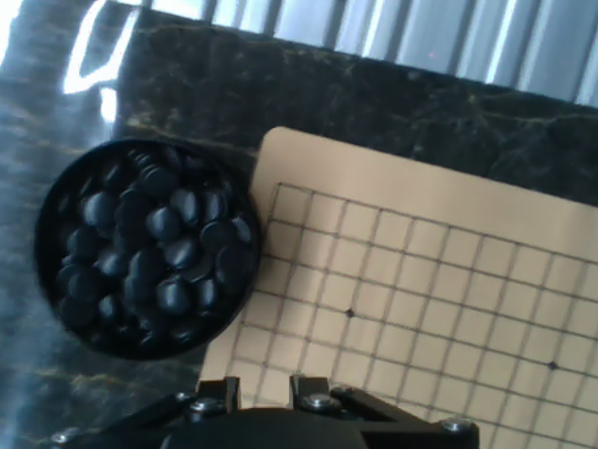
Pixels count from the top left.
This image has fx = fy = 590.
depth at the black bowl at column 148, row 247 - 0.346m.
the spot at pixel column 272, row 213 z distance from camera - 0.387m.
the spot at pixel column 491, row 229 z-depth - 0.390m.
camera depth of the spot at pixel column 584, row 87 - 0.384m.
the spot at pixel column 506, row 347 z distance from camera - 0.397m.
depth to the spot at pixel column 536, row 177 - 0.387m.
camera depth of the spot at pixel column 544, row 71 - 0.382m.
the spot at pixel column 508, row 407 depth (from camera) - 0.402m.
